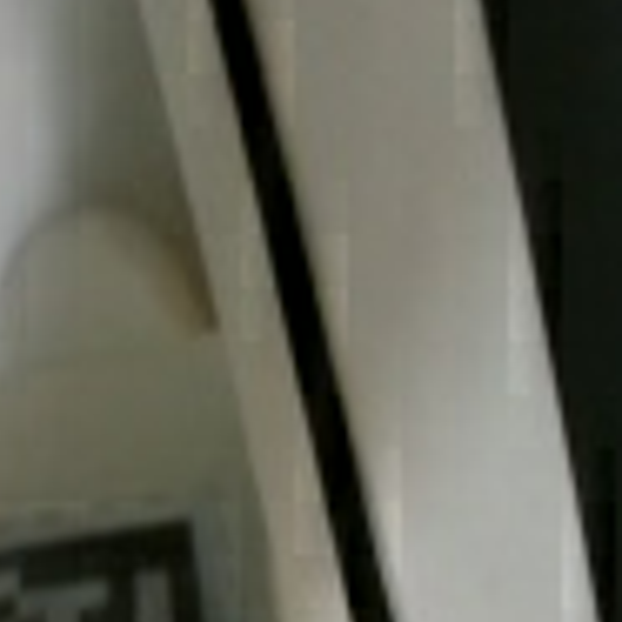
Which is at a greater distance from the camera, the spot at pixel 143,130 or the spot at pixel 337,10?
The spot at pixel 143,130

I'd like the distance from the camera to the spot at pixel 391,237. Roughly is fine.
11 centimeters

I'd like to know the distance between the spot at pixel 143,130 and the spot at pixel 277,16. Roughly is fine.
3 centimeters

